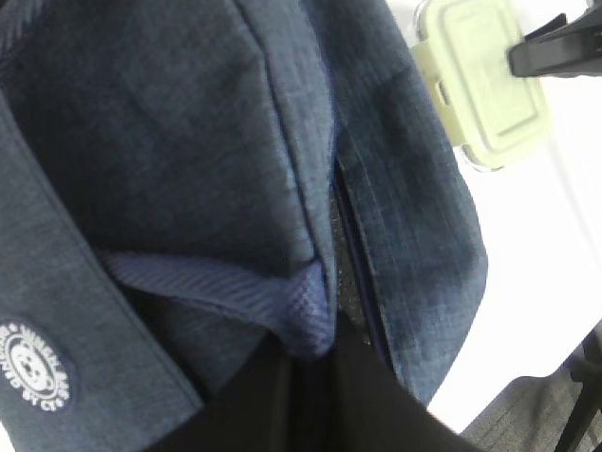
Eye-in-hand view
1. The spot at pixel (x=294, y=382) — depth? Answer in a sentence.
I'd say 0.09 m.
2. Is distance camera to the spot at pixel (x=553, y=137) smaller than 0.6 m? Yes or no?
yes
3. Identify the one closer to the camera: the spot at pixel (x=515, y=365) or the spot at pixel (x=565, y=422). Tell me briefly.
Looks like the spot at pixel (x=515, y=365).
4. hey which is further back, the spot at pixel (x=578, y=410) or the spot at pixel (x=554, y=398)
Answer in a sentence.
I think the spot at pixel (x=554, y=398).
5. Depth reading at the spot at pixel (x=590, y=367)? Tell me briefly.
Estimated at 1.34 m.
